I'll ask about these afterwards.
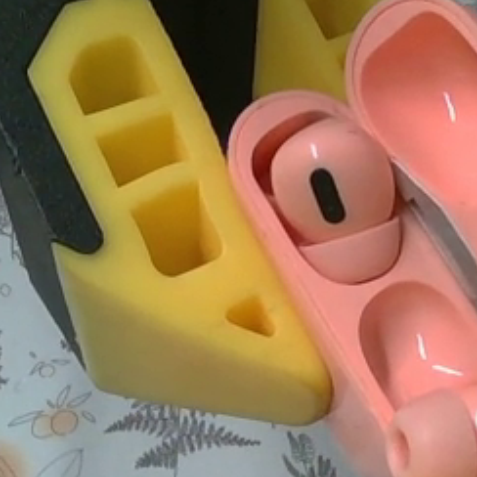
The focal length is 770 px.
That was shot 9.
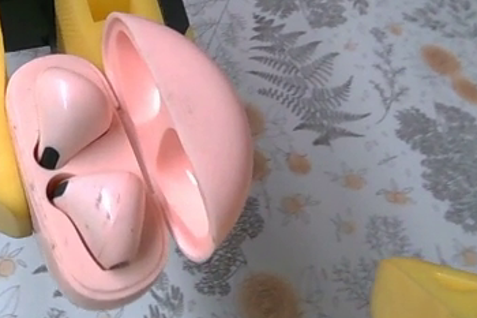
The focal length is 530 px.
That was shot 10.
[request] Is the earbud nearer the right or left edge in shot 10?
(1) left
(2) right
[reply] 1
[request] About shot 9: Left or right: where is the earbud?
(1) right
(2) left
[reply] 1
